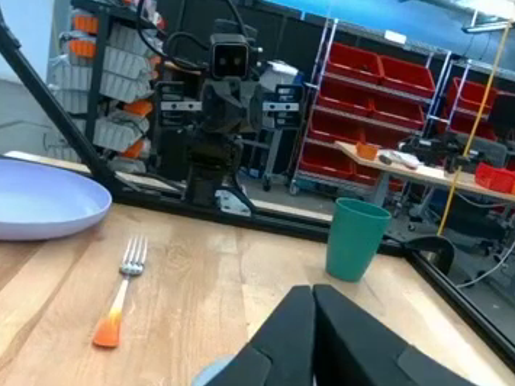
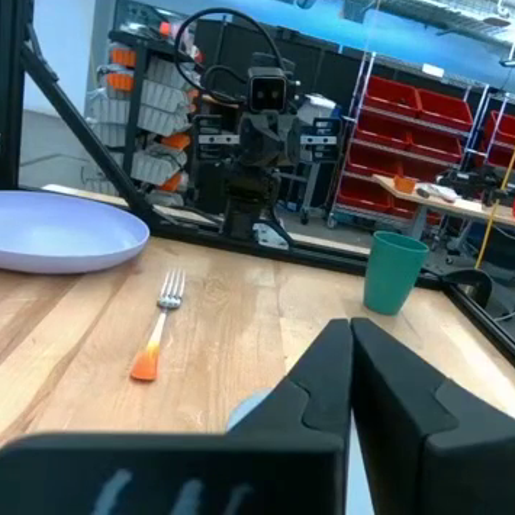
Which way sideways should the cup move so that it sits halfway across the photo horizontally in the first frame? left
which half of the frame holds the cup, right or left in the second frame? right
